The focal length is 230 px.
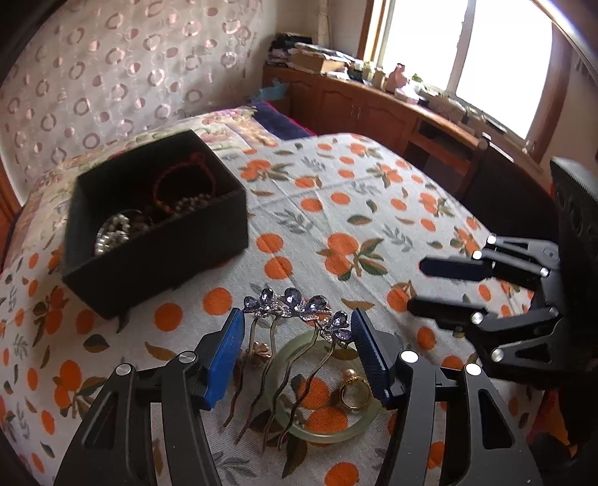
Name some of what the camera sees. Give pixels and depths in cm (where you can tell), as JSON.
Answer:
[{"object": "gold ring", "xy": [353, 391]}, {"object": "black box", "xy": [157, 261], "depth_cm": 11.9}, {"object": "jewelled hair comb", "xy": [295, 305], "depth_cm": 13.7}, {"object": "green bangle", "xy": [325, 430]}]

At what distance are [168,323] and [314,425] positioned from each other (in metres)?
0.110

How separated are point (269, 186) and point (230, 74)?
6.525 feet

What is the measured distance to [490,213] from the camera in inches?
20.13

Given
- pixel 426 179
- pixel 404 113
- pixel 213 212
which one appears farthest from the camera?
pixel 404 113

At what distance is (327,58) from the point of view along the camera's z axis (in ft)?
3.761

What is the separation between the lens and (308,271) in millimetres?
170

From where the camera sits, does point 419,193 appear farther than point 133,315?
Yes

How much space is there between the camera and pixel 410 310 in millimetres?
139

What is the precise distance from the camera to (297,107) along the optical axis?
1560 mm

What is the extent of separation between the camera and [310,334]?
0.136 m

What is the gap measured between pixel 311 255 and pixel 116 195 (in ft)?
0.635

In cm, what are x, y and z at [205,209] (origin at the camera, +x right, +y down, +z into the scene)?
(-5.2, -2.5, 11.9)

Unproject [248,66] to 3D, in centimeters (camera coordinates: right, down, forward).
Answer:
(-44.3, -165.3, 148.8)

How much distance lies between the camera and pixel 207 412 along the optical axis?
100 millimetres

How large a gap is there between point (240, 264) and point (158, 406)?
116mm

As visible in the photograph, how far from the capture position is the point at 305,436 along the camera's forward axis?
0.099 meters
